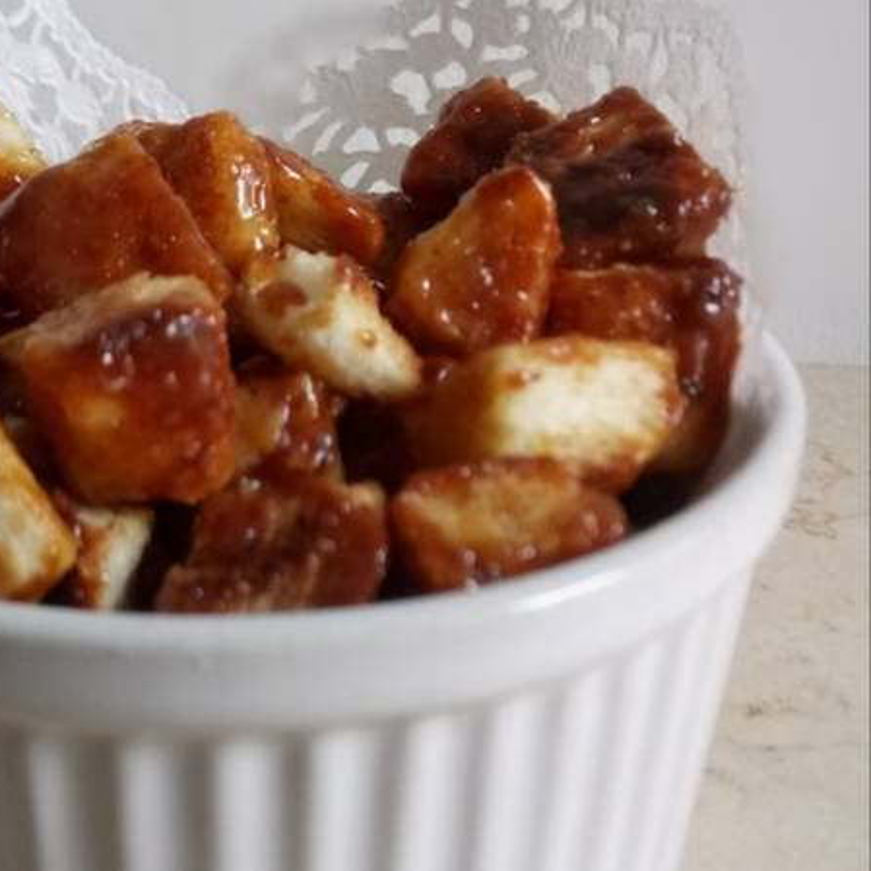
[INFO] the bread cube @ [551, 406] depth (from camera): 20.3 cm
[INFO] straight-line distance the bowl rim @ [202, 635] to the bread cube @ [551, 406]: 3.7 cm
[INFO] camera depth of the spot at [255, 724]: 19.2 cm
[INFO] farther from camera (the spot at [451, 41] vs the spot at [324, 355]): the spot at [451, 41]
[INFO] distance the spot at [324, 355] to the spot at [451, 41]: 7.4 cm
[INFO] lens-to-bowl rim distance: 18.8 cm
